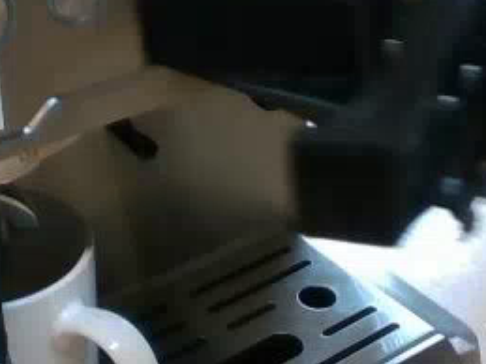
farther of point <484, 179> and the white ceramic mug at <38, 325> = white ceramic mug at <38, 325>
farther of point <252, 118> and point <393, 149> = point <252, 118>
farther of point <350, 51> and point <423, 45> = point <350, 51>
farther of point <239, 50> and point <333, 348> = point <333, 348>
